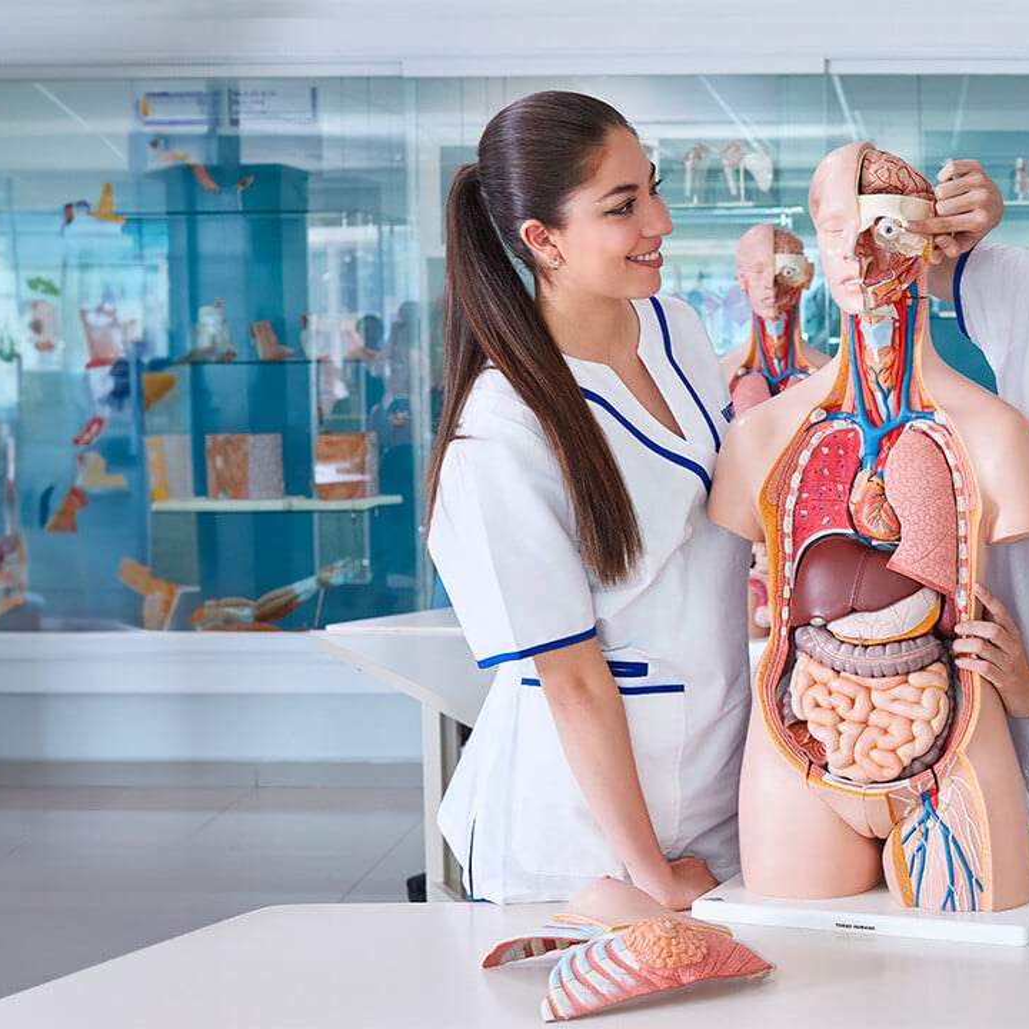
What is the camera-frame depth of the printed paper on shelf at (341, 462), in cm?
583.6
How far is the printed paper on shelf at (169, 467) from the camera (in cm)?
593.8
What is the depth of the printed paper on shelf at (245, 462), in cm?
587.5
